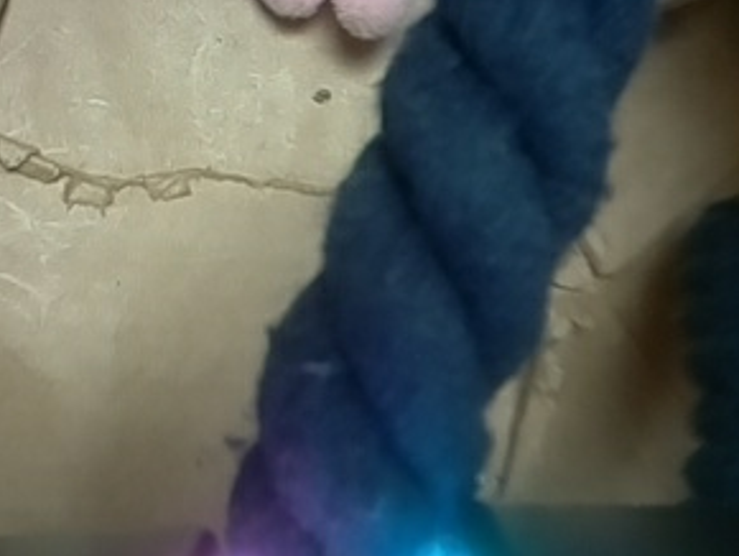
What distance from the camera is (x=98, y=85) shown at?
14.8 centimetres

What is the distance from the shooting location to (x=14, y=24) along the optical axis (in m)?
0.144

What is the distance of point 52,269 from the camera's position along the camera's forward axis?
145 mm

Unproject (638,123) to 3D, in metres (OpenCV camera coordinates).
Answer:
(0.053, -0.030, 0.167)

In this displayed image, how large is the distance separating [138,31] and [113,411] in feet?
0.226

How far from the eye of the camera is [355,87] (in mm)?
159

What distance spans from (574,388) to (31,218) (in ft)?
0.350

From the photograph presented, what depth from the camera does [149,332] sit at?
0.150 metres

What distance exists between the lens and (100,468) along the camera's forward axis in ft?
0.482

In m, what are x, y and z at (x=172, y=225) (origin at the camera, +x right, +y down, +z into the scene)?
(-0.036, -0.010, 0.151)

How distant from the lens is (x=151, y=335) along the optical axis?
0.491 feet

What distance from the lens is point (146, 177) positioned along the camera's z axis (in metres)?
0.150

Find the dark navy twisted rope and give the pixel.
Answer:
(424, 302)
